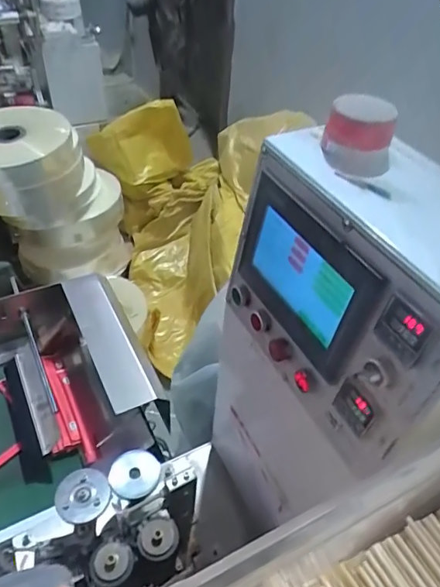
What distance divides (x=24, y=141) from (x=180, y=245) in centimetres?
82.3

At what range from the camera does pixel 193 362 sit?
103.0 cm

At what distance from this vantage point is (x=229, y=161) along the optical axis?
83.95 inches

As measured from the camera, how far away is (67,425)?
0.949 metres

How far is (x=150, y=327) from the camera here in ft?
5.824

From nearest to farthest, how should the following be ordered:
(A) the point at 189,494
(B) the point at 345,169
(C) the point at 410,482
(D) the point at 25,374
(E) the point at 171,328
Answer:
1. (C) the point at 410,482
2. (B) the point at 345,169
3. (A) the point at 189,494
4. (D) the point at 25,374
5. (E) the point at 171,328

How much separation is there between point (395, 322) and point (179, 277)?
5.549 feet

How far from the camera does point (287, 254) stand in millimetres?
526

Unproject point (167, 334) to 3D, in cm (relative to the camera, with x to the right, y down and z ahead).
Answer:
(-21.6, 16.8, 195.7)

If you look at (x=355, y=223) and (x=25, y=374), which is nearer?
(x=355, y=223)

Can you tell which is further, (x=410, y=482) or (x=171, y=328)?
(x=171, y=328)

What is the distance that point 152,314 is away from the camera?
1743 mm

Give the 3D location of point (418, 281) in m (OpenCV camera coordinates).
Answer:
(0.161, -0.010, 0.383)

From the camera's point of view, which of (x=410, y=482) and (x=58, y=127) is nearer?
(x=410, y=482)

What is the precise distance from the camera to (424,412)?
0.400 m

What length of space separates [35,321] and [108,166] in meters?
0.820

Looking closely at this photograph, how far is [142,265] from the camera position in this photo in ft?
6.595

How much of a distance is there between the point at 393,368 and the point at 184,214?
68.46 inches

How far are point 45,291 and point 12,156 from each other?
55.1cm

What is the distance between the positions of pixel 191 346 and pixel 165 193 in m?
1.112

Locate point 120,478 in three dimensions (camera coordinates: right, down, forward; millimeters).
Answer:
(-166, 310, 792)

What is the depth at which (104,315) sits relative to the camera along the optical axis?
39.97 inches

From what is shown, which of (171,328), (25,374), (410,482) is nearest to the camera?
(410,482)
